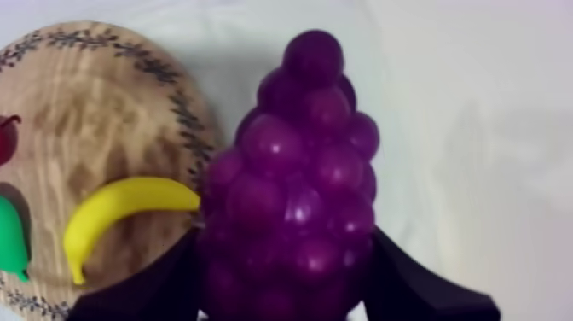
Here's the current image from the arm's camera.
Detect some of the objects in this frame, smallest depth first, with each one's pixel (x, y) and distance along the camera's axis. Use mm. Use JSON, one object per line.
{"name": "yellow banana", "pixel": [120, 199], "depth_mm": 248}
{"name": "round wooden board", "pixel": [98, 104], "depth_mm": 268}

